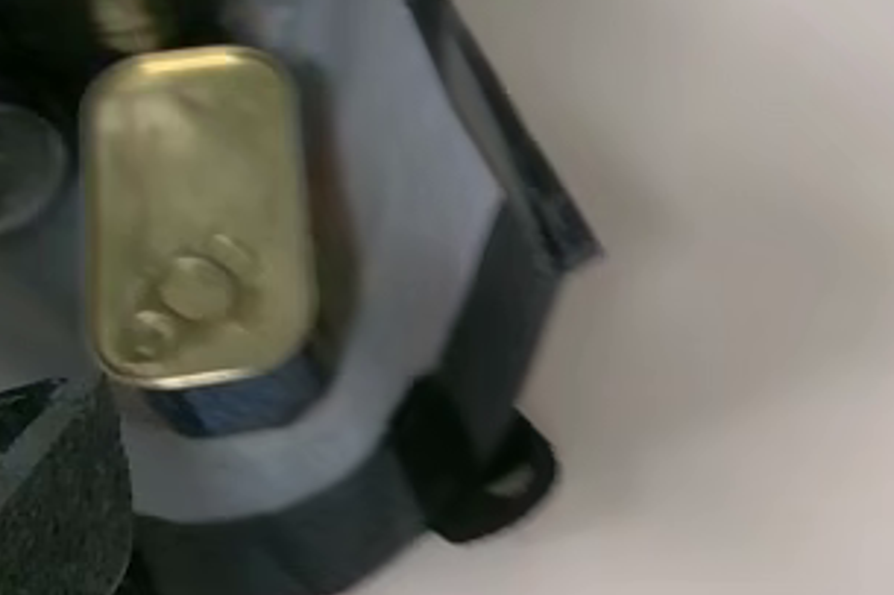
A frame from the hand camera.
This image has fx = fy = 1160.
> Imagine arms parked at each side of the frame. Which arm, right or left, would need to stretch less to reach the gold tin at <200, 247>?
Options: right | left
left
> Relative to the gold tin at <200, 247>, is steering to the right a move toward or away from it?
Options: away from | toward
away from
